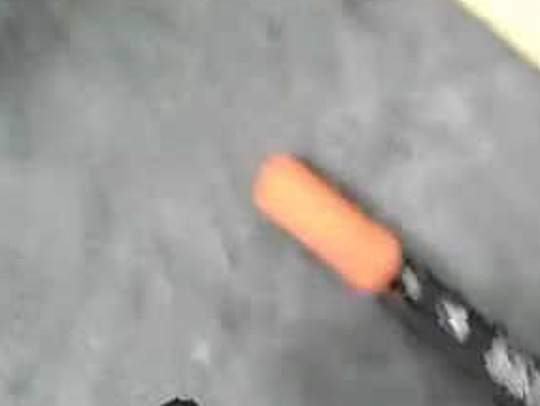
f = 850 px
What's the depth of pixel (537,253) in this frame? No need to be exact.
16 centimetres

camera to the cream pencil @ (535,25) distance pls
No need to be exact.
15 centimetres

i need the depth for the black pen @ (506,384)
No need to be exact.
15 centimetres

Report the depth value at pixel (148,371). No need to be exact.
16 centimetres

